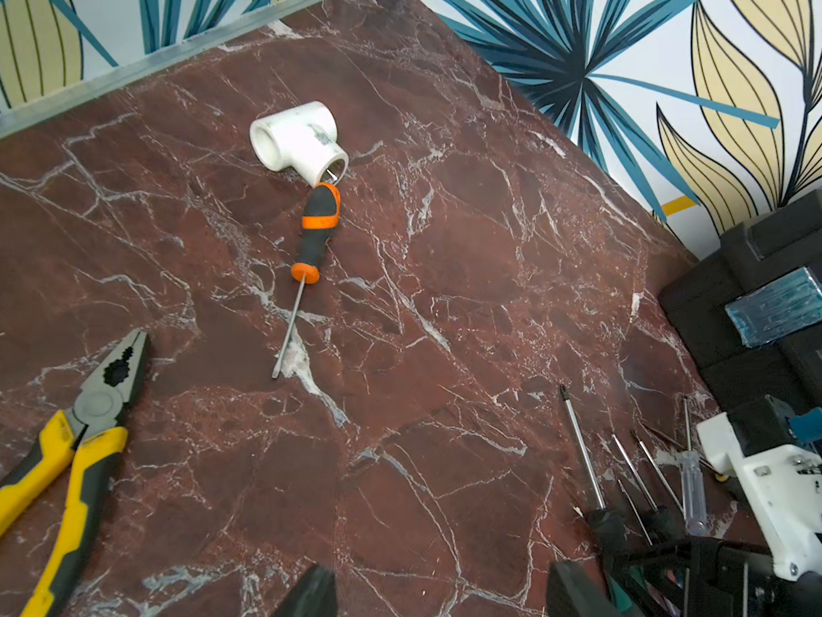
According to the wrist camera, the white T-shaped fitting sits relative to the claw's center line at 3.5 inches up.
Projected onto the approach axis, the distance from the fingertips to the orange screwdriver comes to 10.0 inches.
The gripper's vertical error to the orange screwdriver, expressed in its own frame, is 1.7 inches up.
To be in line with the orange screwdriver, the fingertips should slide 3.6 inches left.
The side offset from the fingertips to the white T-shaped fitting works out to 4.5 inches left.
